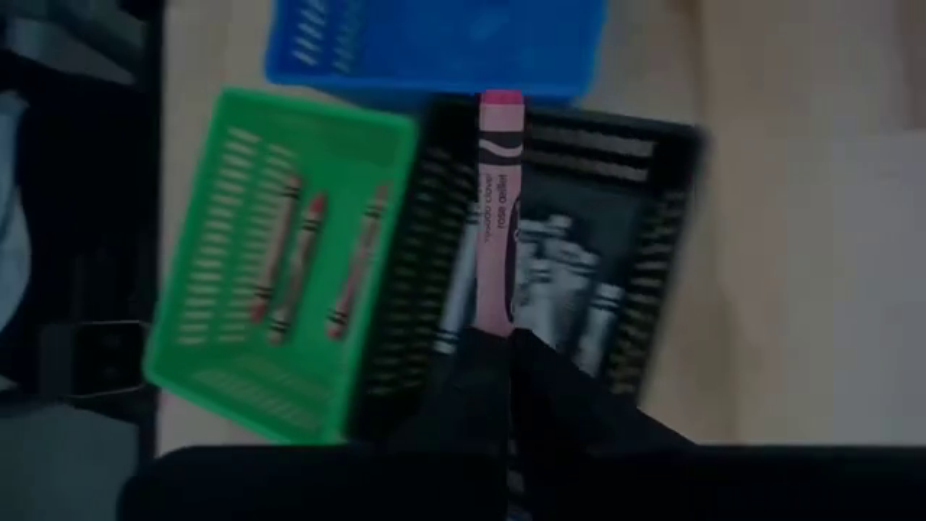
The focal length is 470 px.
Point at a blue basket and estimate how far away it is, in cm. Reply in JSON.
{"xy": [413, 45], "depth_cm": 26.0}
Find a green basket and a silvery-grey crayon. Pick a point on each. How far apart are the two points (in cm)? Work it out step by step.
Green basket: pixel (281, 388), depth ≈ 24.5 cm
Silvery-grey crayon: pixel (465, 267), depth ≈ 23.4 cm
Offset across the image ≈ 11.5 cm
Depth offset = 24.5 − 23.4 = 1.1 cm
Straight-line distance = √(offset across the image² + depth offset²) = √(11.5² + 1.1²) = 11.6 cm
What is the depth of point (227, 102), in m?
0.232
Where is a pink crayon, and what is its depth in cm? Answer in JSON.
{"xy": [502, 102], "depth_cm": 9.1}
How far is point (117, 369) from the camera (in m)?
0.280
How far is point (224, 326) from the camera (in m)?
0.264
